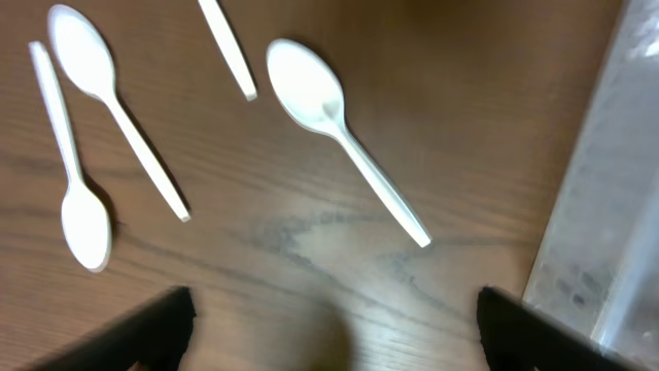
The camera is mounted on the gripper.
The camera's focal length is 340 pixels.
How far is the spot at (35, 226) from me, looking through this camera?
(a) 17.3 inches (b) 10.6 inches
(b)
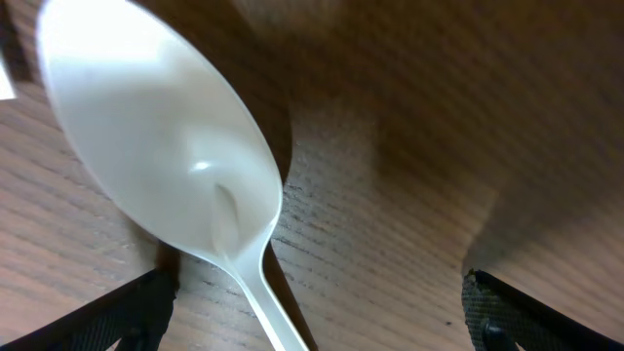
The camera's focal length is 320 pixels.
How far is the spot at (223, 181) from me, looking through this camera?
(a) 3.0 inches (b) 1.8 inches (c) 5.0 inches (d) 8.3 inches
(a)
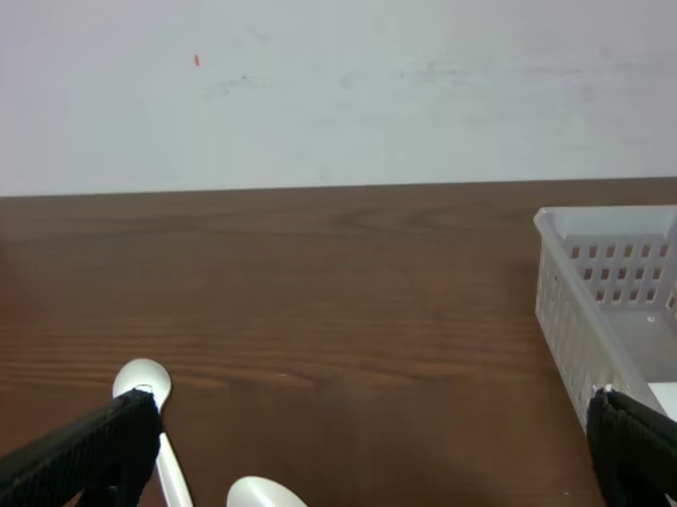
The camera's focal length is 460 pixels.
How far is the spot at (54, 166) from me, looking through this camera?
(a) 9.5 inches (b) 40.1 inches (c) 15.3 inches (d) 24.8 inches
(d)
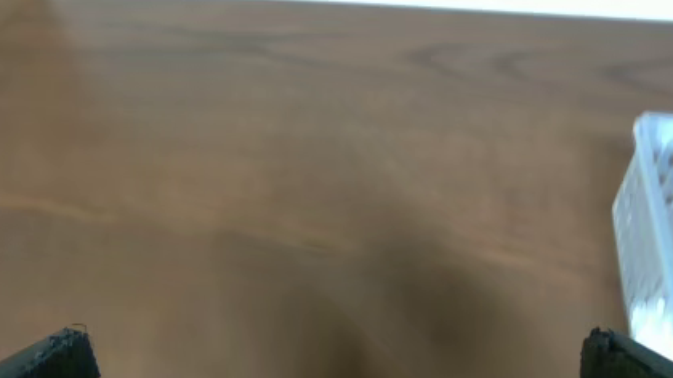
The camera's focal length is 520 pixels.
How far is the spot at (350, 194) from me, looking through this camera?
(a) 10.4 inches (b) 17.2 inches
(b)
